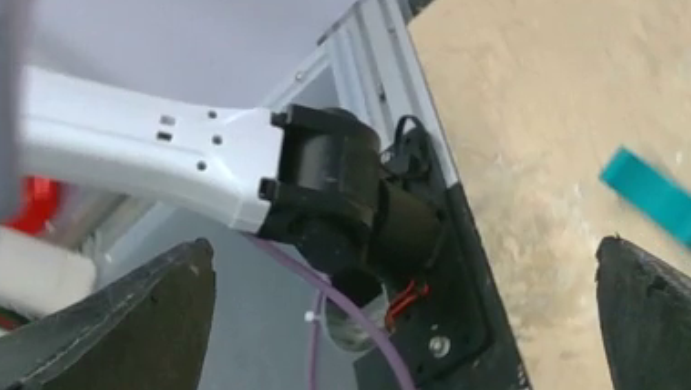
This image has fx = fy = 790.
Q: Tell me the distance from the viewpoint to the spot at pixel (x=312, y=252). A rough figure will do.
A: 50 cm.
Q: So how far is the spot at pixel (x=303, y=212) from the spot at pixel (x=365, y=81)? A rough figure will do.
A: 27 cm.
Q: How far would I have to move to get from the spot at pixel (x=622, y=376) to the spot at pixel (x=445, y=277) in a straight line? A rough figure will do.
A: 41 cm.
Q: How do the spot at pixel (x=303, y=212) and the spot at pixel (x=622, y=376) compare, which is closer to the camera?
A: The spot at pixel (x=622, y=376).
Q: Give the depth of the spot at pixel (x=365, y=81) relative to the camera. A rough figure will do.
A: 71 cm.
